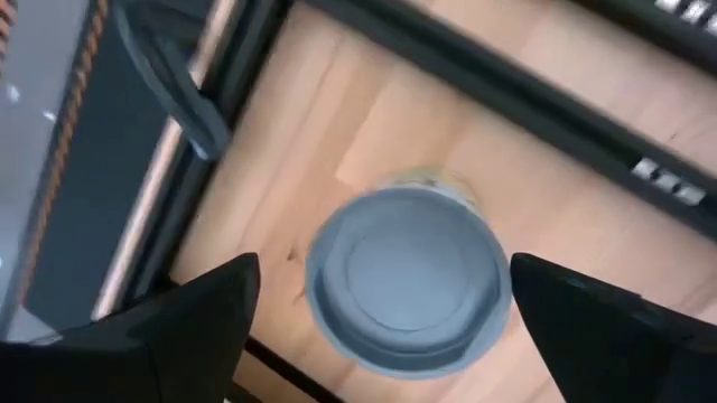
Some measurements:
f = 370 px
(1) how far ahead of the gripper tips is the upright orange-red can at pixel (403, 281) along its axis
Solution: 0.011 m
